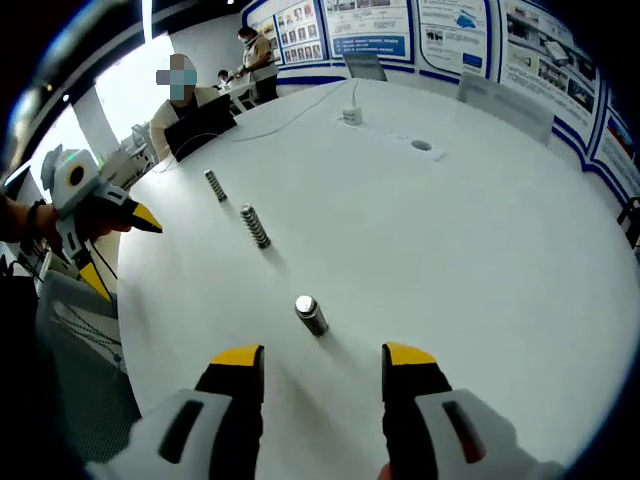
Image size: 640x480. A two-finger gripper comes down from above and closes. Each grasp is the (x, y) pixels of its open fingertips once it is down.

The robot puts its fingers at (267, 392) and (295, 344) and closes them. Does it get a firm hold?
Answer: No

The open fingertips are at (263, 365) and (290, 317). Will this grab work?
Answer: No

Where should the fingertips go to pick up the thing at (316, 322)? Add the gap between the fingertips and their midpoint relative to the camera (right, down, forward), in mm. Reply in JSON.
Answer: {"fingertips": [[292, 333], [335, 307]], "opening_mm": 37, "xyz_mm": [-7, 54, 149]}

